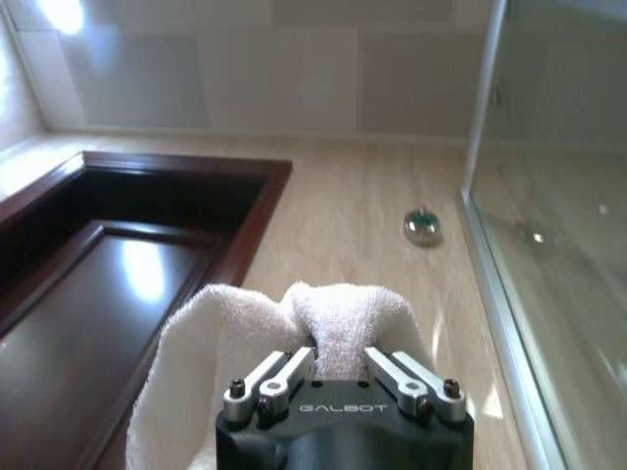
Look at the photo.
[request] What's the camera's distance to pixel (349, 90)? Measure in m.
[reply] About 1.172 meters
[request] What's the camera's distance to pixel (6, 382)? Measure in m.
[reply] About 0.658 meters
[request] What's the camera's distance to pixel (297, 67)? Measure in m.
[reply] About 1.169 meters
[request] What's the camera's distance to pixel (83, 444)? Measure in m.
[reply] About 0.563 meters
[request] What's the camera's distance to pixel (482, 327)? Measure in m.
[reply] About 0.590 meters
